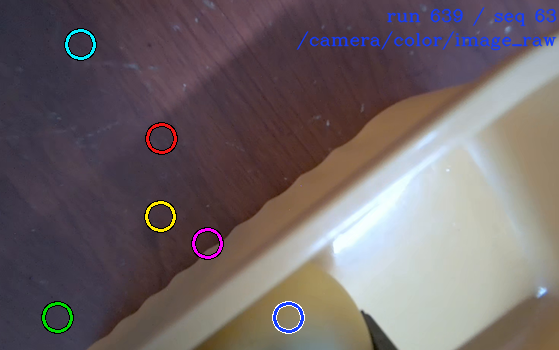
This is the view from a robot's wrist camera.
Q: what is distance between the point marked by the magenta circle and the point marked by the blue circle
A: The straight-line distance between the point marked by the magenta circle and the point marked by the blue circle is 5.5 cm.
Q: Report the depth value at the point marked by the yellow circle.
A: The estimated depth of the point marked by the yellow circle from the camera is 10.8 cm.
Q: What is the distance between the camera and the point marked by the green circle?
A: The range from the camera to the point marked by the green circle is 11.5 cm.
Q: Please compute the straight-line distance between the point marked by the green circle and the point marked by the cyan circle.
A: The point marked by the green circle and the point marked by the cyan circle are 11.1 cm apart.
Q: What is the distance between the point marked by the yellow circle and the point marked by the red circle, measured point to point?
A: The distance from the point marked by the yellow circle to the point marked by the red circle is 3.1 cm.
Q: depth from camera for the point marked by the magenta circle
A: Seen from the camera, the point marked by the magenta circle lies at a depth of 11.2 cm.
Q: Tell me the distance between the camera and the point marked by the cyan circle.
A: The picture puts the point marked by the cyan circle at a depth of 9.2 cm.
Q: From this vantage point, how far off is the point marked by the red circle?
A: Seen from the camera, the point marked by the red circle lies at a depth of 10.1 cm.
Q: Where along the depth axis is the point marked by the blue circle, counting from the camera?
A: Measured from the camera, the point marked by the blue circle is 7.0 cm away.
